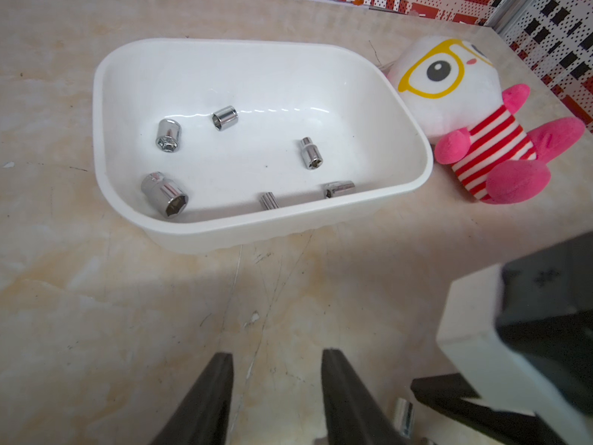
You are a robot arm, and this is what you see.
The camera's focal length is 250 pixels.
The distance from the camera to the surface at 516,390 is 7.7 cm.
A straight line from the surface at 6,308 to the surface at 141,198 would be 10.2 cm long.
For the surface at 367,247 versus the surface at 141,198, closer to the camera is the surface at 141,198.
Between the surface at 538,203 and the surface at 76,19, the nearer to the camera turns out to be the surface at 76,19.
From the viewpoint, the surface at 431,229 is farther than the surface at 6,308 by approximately 13.0 cm.
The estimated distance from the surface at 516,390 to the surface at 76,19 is 45.5 cm.
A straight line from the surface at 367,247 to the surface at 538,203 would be 26.3 cm long.
